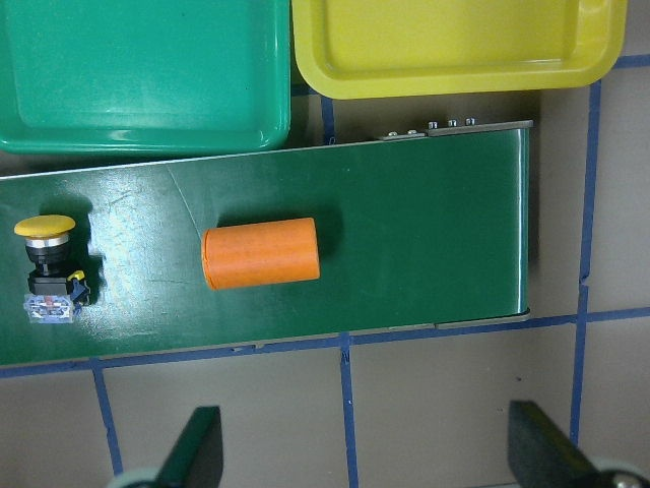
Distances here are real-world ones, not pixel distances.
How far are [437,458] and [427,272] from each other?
247mm

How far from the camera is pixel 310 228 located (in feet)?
1.096

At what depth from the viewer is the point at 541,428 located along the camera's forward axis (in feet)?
0.411

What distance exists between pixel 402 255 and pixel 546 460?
253 mm

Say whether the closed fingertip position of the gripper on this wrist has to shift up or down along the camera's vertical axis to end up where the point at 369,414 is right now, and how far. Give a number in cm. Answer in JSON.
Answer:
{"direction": "down", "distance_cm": 11.7}

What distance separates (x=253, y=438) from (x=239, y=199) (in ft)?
0.886

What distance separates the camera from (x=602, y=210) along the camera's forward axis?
43.7 centimetres

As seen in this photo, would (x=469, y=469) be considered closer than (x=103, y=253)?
No

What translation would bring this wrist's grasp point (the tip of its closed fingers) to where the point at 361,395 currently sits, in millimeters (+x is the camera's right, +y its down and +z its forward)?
(23, 96, 319)

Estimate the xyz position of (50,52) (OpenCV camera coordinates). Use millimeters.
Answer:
(-226, -156, 383)

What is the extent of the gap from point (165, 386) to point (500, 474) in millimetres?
368

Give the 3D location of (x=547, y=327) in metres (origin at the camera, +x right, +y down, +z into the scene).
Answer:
(0.219, 0.083, 0.468)

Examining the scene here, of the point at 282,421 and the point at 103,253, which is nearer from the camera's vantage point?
the point at 103,253

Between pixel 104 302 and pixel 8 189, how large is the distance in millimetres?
108

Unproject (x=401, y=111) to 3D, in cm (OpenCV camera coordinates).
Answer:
(6.5, -11.5, 41.0)

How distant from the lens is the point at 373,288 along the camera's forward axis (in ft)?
1.226

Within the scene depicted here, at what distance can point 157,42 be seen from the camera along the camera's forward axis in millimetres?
384

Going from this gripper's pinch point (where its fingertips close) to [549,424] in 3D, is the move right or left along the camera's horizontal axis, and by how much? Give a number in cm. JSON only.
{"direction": "right", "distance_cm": 4.8}

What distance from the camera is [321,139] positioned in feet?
1.359

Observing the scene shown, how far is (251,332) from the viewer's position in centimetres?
38.0

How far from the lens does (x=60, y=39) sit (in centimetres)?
38.1

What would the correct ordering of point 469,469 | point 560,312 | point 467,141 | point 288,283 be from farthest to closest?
point 469,469 > point 560,312 > point 288,283 > point 467,141

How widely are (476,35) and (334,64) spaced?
12.1 centimetres

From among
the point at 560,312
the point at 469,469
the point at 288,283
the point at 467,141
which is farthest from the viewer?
the point at 469,469

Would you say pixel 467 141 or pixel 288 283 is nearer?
pixel 467 141

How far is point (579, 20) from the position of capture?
386 mm

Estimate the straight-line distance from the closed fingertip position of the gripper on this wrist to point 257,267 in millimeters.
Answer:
184
